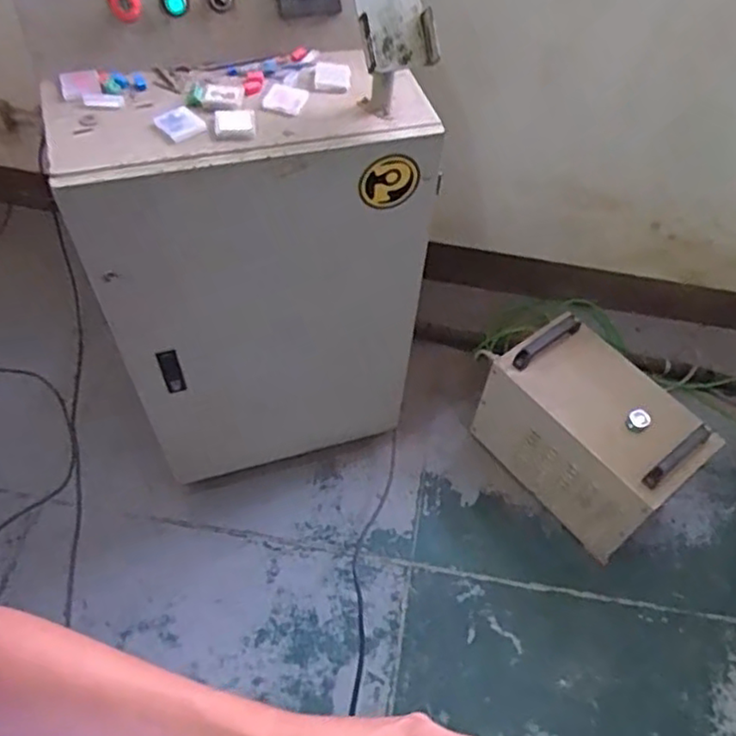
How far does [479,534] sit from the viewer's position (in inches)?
63.74

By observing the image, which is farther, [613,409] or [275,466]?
[275,466]

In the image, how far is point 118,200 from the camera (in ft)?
3.072

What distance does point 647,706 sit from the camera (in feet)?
4.583

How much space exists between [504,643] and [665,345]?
3.440ft

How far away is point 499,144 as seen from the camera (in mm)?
1862

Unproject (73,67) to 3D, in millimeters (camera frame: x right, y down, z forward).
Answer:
(-435, -443, 1032)

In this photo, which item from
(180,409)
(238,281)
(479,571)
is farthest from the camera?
(479,571)

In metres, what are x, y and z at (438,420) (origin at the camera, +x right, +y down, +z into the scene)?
(0.198, 0.146, 1.817)

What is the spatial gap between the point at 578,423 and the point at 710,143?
855mm

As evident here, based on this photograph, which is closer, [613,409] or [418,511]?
[613,409]

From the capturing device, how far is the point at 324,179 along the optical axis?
3.285ft

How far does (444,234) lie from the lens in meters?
2.040

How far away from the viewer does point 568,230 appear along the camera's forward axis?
195.2 cm

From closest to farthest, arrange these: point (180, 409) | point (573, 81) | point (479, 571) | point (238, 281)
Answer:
point (238, 281)
point (180, 409)
point (479, 571)
point (573, 81)

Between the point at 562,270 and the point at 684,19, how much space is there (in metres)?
0.710

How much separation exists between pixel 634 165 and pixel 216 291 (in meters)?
1.271

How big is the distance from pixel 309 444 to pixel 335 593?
352 millimetres

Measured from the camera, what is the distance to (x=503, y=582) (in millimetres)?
1543

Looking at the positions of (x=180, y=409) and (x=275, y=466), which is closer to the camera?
(x=180, y=409)

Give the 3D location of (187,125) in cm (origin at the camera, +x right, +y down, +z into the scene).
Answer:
(-25.4, -34.2, 97.4)

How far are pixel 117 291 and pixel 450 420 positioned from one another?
3.323 feet

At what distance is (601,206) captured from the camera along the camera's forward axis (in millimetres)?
1897
